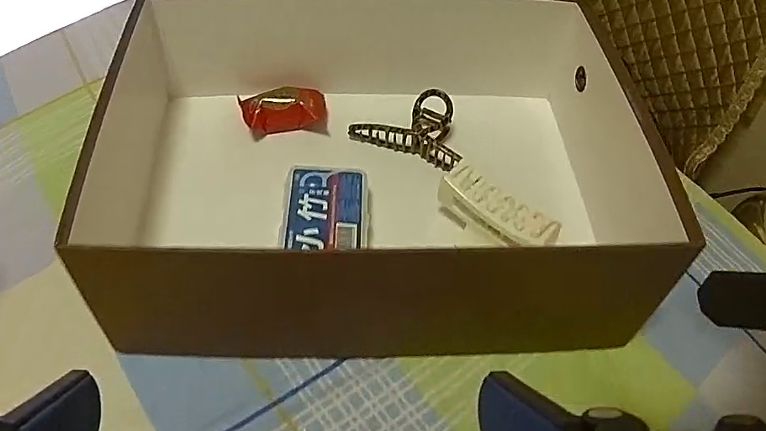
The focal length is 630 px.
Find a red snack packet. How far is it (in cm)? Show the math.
Pixel: (284, 108)
Opposite edges: (242, 117), (325, 102)
Size in pixels = √((325 - 242)² + (117 - 102)²) = 84 px
True size ≈ 6.8 cm
Depth = focal length · true size / size in pixels = 630 · 6.8 / 84 = 51.0 cm
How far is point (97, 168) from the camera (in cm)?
35.2
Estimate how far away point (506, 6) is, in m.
0.441
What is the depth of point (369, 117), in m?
0.506
